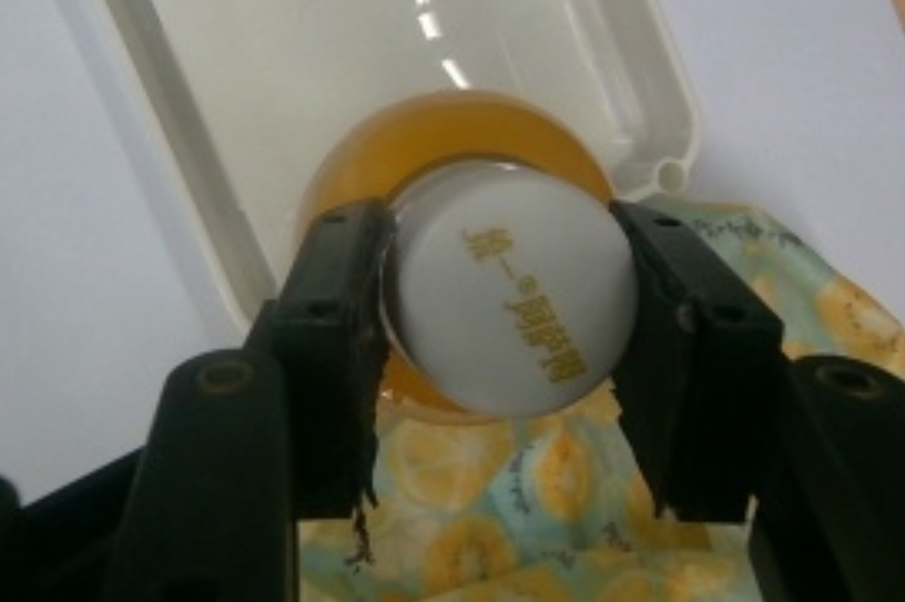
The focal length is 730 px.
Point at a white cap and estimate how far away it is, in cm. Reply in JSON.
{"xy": [514, 281], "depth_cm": 9.2}
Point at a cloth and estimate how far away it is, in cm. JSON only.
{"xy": [524, 540], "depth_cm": 32.5}
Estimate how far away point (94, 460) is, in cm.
29.7
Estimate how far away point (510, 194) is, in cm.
9.2
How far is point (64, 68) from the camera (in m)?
0.290
